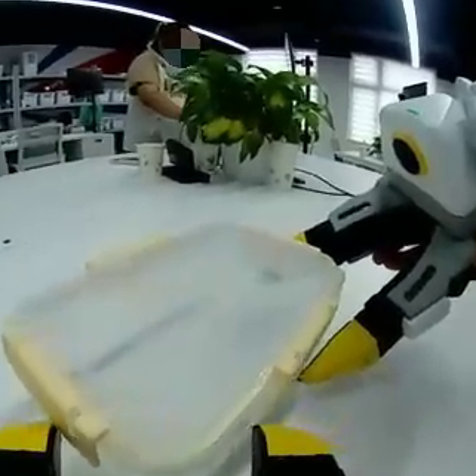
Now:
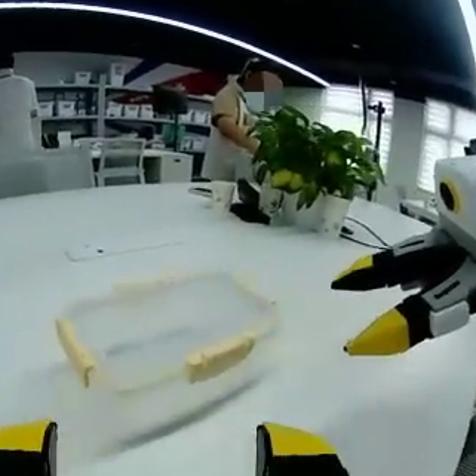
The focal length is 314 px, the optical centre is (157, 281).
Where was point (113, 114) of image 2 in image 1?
[29, 105]
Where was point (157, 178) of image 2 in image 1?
[79, 158]
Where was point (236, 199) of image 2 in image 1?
[167, 162]
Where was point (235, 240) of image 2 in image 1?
[174, 204]
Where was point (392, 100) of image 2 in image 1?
[316, 58]
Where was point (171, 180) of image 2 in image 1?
[93, 156]
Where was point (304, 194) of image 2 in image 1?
[247, 143]
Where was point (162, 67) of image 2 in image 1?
[76, 51]
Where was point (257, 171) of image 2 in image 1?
[187, 128]
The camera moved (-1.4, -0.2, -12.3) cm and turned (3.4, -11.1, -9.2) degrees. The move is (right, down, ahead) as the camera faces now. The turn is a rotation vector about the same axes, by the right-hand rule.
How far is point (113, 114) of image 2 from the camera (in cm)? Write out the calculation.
In image 1: (29, 105)
Lens distortion: too large to triangulate
Depth ≈ 523.1 cm
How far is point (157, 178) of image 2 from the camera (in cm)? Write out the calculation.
In image 1: (79, 158)
Lens distortion: too large to triangulate
Depth ≈ 326.3 cm
